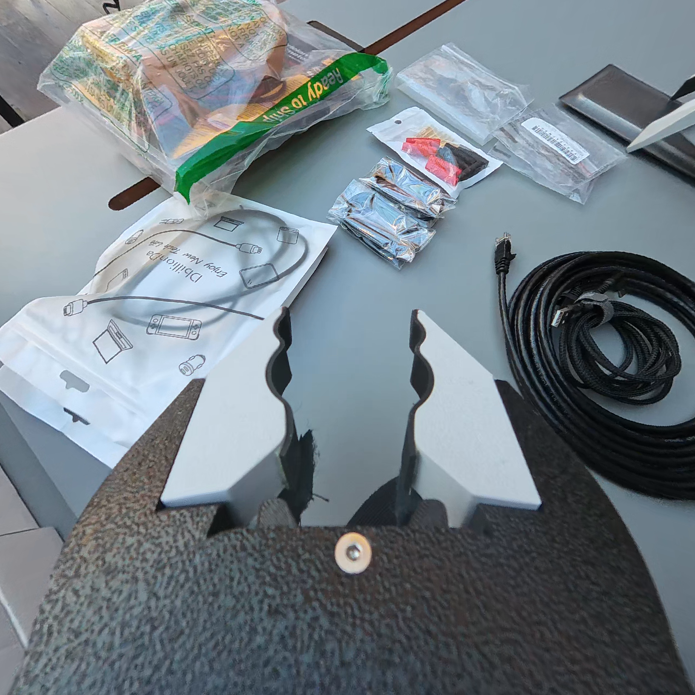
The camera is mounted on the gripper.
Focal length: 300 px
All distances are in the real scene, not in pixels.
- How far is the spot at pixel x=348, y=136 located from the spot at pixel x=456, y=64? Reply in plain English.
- The distance of the spot at pixel x=348, y=136 from the spot at pixel x=456, y=64 is about 0.17 m.
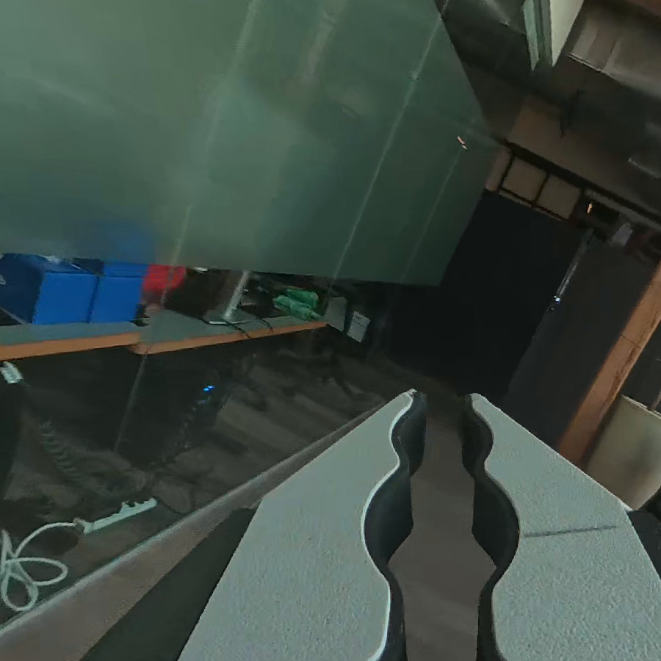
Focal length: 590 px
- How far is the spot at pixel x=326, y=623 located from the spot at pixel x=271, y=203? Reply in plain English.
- The distance of the spot at pixel x=326, y=623 from the spot at pixel x=271, y=203 is about 1.69 m.
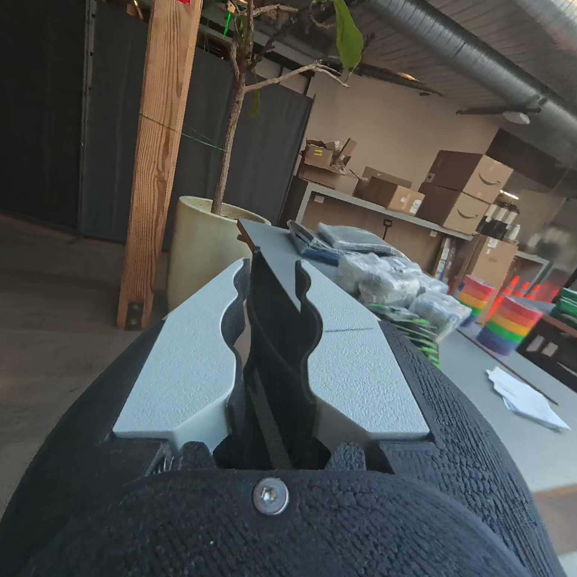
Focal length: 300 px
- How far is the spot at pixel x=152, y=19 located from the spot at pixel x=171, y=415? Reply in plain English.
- The distance of the spot at pixel x=152, y=19 from the spot at pixel x=171, y=415 is about 1.68 m.
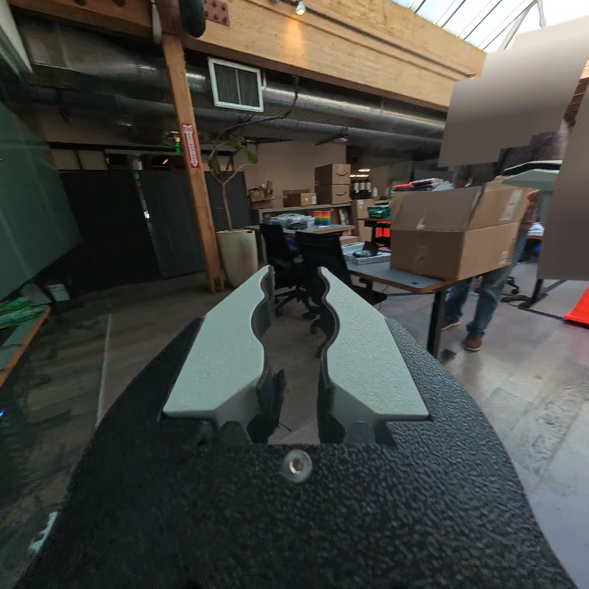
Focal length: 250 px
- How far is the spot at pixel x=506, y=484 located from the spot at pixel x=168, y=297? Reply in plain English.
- The distance of the spot at pixel x=506, y=484 from the spot at pixel x=168, y=297 is about 3.92 m.
